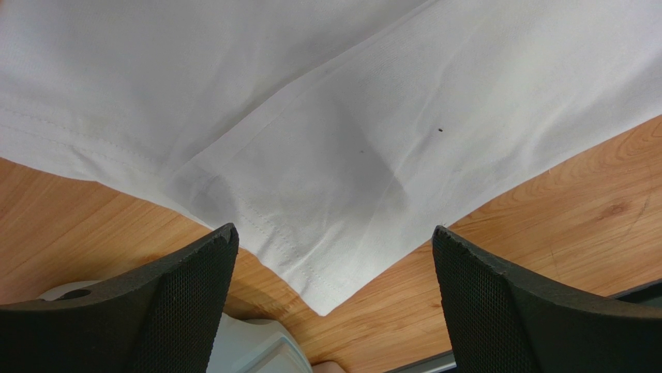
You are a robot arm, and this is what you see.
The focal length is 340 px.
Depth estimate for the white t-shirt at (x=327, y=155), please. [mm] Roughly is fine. 155
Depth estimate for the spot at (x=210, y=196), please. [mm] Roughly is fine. 162
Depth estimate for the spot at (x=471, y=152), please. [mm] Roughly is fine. 160
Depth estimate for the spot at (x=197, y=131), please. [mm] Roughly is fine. 141
